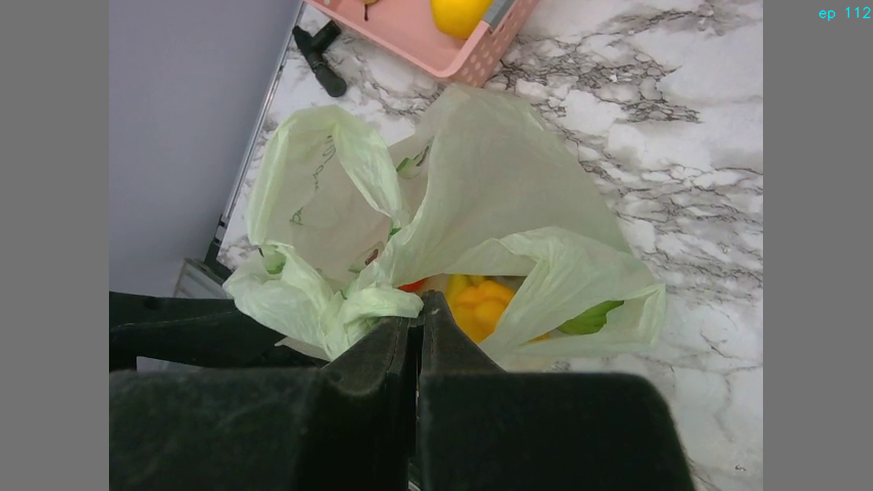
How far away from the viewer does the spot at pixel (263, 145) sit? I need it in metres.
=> 0.605
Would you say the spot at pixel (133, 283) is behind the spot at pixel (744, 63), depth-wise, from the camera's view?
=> Yes.
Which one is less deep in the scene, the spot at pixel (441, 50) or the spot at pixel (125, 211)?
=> spot at pixel (441, 50)
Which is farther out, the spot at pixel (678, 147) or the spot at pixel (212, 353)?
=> spot at pixel (678, 147)
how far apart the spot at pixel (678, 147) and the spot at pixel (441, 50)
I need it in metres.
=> 0.286
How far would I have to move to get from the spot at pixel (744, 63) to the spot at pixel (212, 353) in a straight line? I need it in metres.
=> 0.470
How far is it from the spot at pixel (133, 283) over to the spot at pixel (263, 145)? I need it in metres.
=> 0.289
